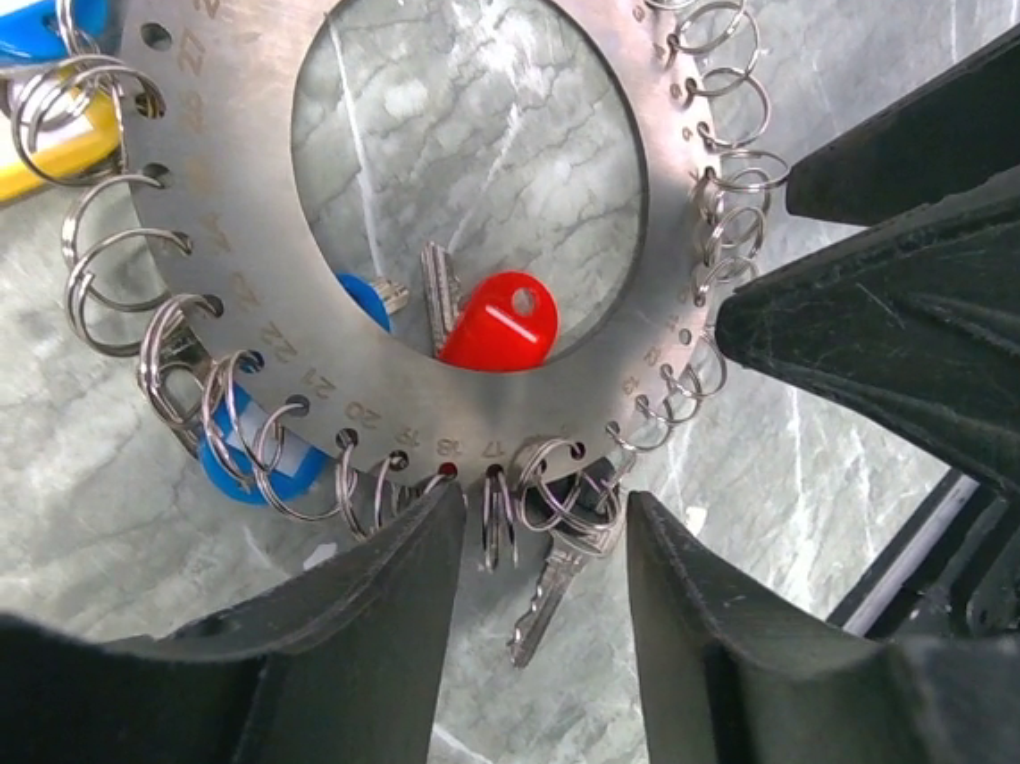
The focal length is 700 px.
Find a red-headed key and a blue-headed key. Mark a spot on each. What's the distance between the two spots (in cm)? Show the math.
Red-headed key: at (501, 323), depth ≈ 15.5 cm
Blue-headed key: at (367, 300), depth ≈ 14.2 cm
Offset in the image plane ≈ 2.6 cm
Depth offset = 15.5 - 14.2 = 1.3 cm
Total distance = sqrt(offset in the image plane^2 + depth offset^2) = sqrt(2.6^2 + 1.3^2) = 2.9 cm
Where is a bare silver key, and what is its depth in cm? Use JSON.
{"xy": [554, 586], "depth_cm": 17.9}
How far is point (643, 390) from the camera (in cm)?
18.1
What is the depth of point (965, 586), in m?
0.29
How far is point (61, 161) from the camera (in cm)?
11.4
